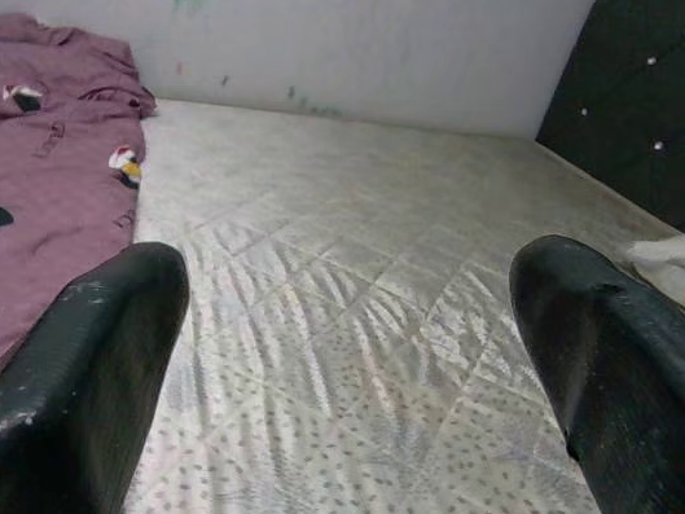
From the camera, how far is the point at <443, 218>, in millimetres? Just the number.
1074
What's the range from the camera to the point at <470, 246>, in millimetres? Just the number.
993
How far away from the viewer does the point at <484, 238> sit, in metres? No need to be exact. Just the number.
1.03
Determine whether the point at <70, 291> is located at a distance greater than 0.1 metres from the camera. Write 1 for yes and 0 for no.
0
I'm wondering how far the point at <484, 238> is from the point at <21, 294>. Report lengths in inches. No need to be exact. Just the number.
31
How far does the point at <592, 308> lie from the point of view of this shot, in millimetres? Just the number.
77
